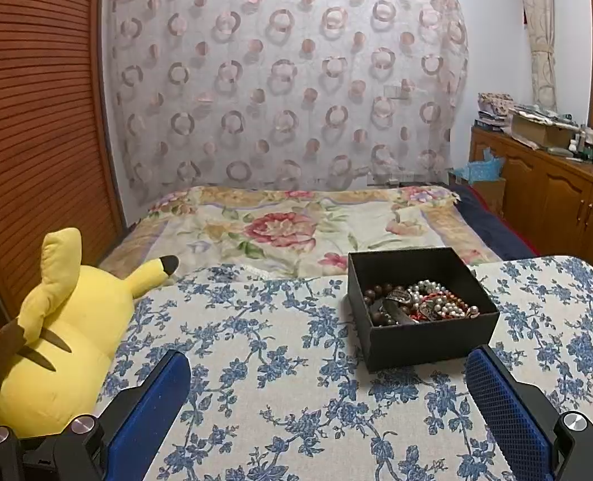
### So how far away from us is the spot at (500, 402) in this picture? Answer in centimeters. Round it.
roughly 8cm

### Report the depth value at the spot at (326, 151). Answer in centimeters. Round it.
roughly 217cm

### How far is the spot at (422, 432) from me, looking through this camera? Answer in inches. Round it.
roughly 9in

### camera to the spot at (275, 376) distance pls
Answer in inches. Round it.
roughly 12in

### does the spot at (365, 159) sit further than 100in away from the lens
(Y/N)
N

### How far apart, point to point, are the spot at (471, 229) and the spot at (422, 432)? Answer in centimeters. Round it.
roughly 112cm

